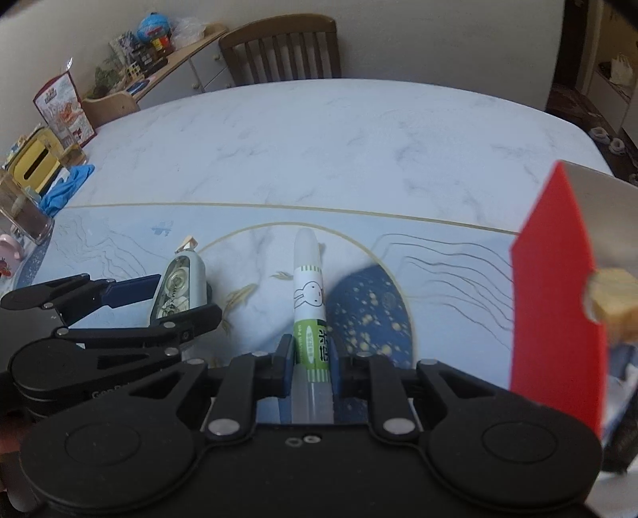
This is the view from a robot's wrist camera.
[INFO] distant one of point column 73, row 238, point column 163, row 332: Point column 73, row 238.
[INFO] estimated depth of the red open box at column 554, row 287: 139 mm.
[INFO] Euclidean distance point column 163, row 332 to the red open box at column 554, row 287: 229 mm.
